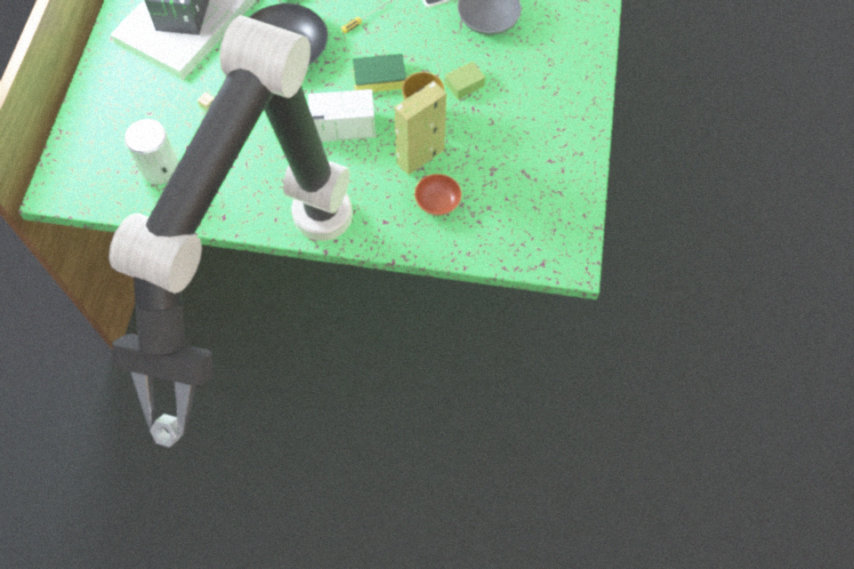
I need to know if the can near (151,150) is closer than 200 centimetres to the camera.
Answer:
yes
What's the depth to the screwdriver near (357,21)?
Answer:
approximately 186 centimetres
depth from camera for the bowl near (438,194)
Answer:
approximately 169 centimetres
Range to the block near (464,80)?
Answer:
approximately 177 centimetres
How big is the depth gap between pixel (775,256) and pixel (179,61)?
Answer:
approximately 62 centimetres
